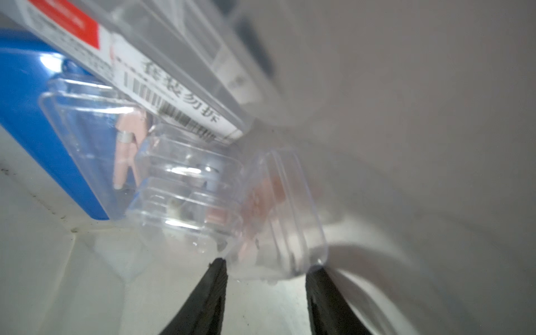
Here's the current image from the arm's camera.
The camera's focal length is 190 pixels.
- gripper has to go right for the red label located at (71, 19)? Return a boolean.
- False
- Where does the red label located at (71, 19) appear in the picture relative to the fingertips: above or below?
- Above
